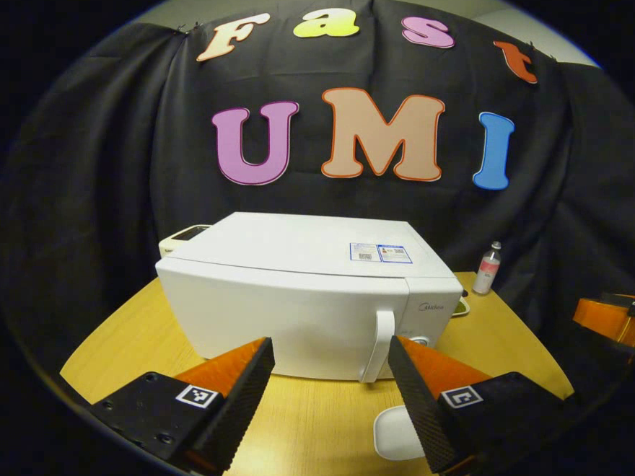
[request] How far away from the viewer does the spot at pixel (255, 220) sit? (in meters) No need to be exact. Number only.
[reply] 0.45
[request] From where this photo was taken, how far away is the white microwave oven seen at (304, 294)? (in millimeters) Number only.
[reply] 243
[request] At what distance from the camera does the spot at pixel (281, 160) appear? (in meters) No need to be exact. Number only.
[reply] 0.64
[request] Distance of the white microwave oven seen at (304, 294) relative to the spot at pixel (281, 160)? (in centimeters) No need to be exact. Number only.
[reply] 53
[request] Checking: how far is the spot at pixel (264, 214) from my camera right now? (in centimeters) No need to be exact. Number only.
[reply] 49
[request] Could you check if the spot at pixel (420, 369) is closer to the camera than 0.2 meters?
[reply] yes
